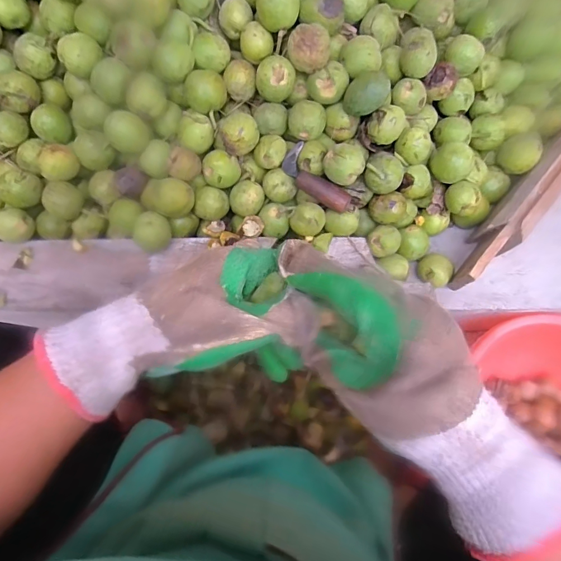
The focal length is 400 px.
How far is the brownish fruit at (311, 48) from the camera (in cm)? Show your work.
Edges: (307, 23), (307, 74)
Actual size ≈ 5.7 cm
Size in the image = 74 - 23 = 51 px
Distance from the camera = focal length * actual size / size in the image = 400 * 5.7 / 51 = 44.7 cm
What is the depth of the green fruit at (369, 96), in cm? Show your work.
Edges: (344, 93), (390, 93)
Actual size ≈ 5.3 cm
Size in the image = 390 - 344 = 46 px
Distance from the camera = focal length * actual size / size in the image = 400 * 5.3 / 46 = 46.1 cm
